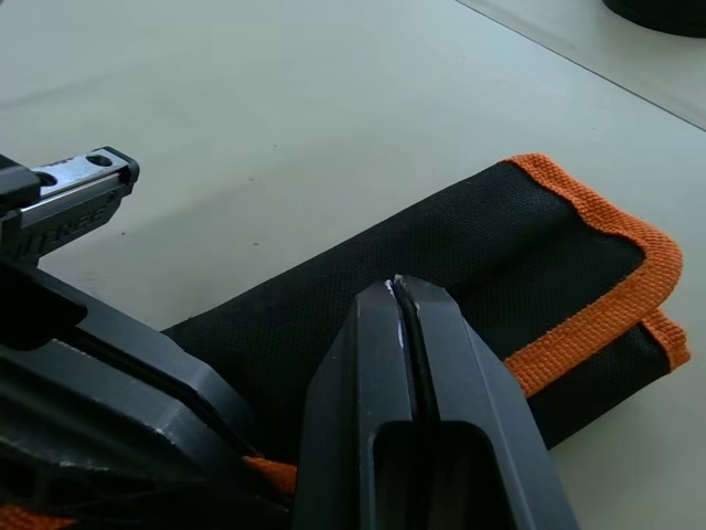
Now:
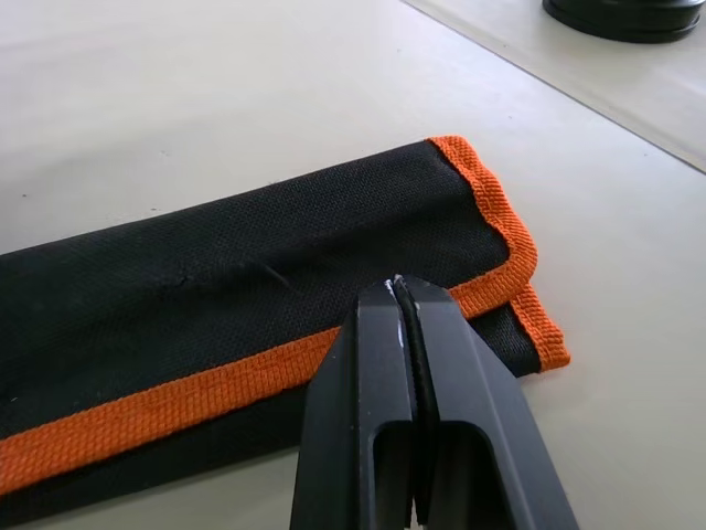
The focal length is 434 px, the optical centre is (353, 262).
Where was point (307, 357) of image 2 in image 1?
hidden
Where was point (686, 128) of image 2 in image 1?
out of view
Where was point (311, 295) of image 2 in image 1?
hidden
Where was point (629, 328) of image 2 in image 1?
out of view
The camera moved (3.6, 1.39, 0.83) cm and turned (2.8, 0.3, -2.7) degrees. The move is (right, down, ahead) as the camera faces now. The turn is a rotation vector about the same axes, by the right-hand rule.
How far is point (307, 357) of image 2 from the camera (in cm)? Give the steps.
Same point in image 1: hidden, so can't triangulate
Depth by eye ≈ 10.1 cm
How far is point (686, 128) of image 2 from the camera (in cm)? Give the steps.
Same point in image 1: out of view, so can't triangulate
Depth by eye ≈ 15.9 cm
